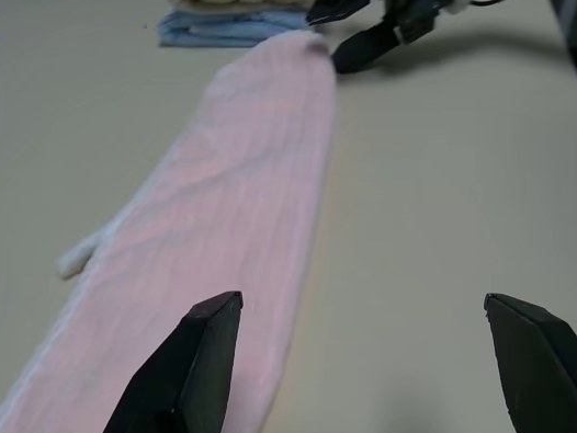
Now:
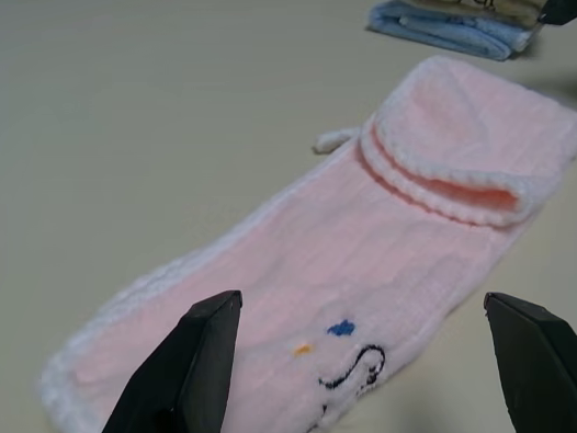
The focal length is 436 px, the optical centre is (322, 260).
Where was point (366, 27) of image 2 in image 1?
[160, 44]
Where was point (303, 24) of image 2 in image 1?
[91, 57]
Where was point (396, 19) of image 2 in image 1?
[185, 29]
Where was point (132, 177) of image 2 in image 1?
out of view
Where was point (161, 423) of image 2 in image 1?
on the gripper
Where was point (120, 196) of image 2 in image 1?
out of view
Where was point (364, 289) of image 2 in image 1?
hidden
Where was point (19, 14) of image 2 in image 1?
out of view
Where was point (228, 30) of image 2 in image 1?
[7, 84]
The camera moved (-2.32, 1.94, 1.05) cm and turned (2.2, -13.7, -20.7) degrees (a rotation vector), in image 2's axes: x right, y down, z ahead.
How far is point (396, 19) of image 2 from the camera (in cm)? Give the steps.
In image 1: (185, 29)
Lens distortion: small
Without the rotation = (185, 29) rotated by (-2.2, 13.7, 20.7) degrees = (375, 41)
Disparity in y = 41 - 19 = 22 px
Pixels from centre = 41 - 260 = -219 px
Depth = (focal length * move down - pixels from centre * move ahead) / disparity = (436 * 1.94 - (-219) * 1.05) / 22 = (845.84 - (-229.95)) / 22 = 1075.79 / 22 = 48.9 cm
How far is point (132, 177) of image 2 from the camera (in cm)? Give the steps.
In image 1: out of view, so can't triangulate
Estimated depth ~ 28.0 cm
